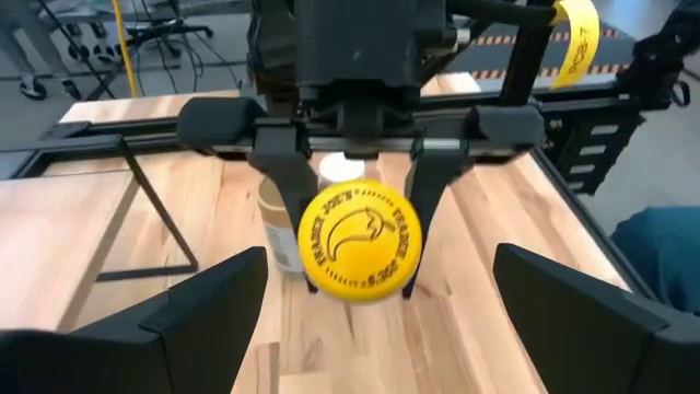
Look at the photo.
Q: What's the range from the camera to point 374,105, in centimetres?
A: approx. 16.9 centimetres
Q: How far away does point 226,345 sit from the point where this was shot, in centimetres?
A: approx. 8.1 centimetres
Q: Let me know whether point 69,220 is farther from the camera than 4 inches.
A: yes
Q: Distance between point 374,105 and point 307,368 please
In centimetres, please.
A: approx. 25.2 centimetres
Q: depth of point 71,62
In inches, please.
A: approx. 89.8 inches
